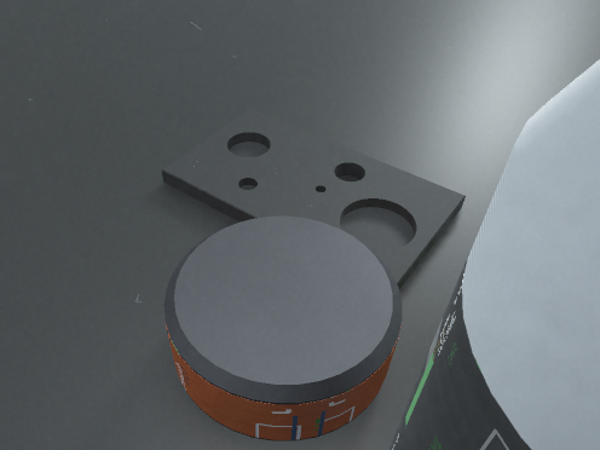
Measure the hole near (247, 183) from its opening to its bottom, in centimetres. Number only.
0.5

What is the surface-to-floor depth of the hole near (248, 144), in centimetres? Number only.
0.6

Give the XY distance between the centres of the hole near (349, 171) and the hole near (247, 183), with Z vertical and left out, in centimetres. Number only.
5.4

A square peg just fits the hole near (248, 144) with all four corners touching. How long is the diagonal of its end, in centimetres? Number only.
2.4

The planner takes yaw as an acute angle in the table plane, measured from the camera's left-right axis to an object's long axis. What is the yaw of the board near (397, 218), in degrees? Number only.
34

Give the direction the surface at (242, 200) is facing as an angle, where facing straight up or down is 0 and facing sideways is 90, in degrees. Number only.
0

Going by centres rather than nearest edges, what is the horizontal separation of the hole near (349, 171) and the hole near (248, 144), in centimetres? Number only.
5.8

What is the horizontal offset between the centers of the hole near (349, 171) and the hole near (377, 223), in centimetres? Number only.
4.0

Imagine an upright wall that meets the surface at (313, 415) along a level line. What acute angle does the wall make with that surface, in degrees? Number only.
0

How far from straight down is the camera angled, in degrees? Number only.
47

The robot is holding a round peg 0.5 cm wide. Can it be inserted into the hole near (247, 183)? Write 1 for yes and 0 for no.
1

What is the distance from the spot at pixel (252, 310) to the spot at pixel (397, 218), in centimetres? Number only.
11.2

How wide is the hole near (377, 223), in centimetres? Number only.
3.6

